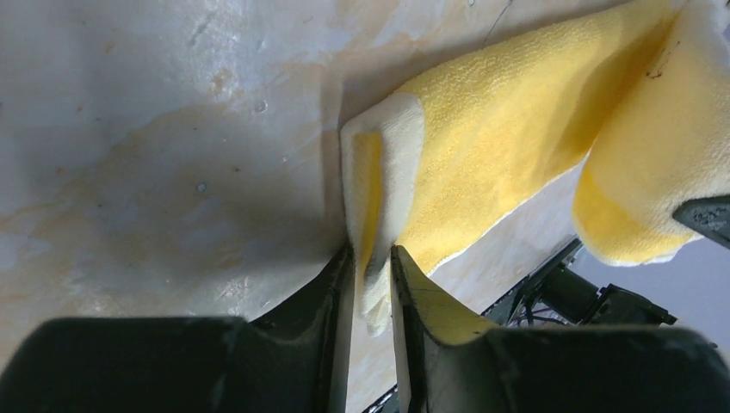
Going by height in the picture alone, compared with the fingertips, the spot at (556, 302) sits lower.
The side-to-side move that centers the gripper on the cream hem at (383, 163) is 0.4 centimetres to the right.
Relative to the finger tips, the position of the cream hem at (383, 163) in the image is higher.
